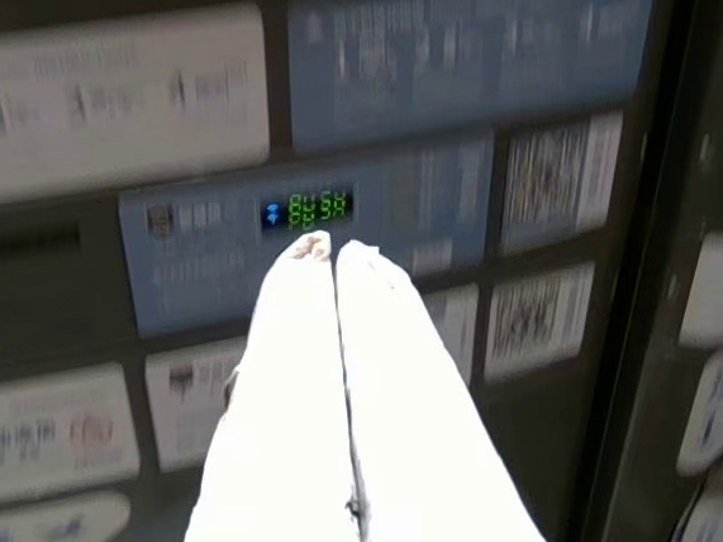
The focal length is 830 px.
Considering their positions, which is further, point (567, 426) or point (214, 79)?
point (567, 426)

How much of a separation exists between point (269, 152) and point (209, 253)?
0.08 meters

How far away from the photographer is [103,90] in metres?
0.50

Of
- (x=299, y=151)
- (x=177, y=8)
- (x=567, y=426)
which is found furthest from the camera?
(x=567, y=426)

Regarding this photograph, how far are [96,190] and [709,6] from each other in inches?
19.12

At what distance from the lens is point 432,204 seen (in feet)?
2.09

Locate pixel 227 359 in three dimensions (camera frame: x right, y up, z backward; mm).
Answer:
(-104, -67, -628)

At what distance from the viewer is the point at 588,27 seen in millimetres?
626

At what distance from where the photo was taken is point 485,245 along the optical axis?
2.234 feet

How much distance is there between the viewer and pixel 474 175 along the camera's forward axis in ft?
2.10

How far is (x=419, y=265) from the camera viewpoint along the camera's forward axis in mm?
657

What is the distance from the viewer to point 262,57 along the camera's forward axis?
1.739 feet

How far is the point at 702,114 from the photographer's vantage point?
72.1 centimetres

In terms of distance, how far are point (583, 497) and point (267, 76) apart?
66.7 cm

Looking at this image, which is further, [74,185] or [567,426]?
[567,426]

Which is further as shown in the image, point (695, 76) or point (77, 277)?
point (695, 76)

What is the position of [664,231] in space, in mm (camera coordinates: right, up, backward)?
(267, 35, -785)

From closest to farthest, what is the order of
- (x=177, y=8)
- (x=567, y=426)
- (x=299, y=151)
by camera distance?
(x=177, y=8) → (x=299, y=151) → (x=567, y=426)

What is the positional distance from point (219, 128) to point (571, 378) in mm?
444

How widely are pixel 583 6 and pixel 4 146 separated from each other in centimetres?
40.6

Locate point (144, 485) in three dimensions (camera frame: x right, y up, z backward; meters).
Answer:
(-0.179, -0.177, -0.662)

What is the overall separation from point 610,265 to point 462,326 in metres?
0.15

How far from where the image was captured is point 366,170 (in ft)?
1.97
